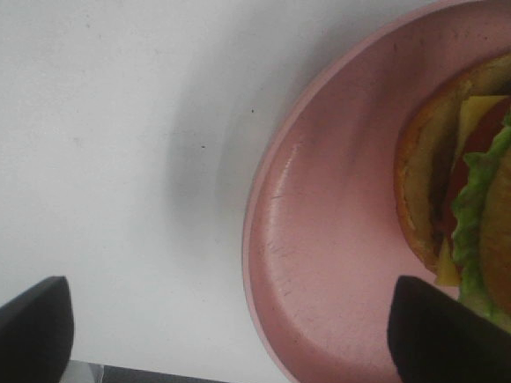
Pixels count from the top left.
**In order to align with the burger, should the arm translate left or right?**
right

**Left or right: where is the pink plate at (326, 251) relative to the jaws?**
right

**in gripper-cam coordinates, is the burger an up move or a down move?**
up

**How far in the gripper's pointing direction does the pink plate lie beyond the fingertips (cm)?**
9.5

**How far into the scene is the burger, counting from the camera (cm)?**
18.2

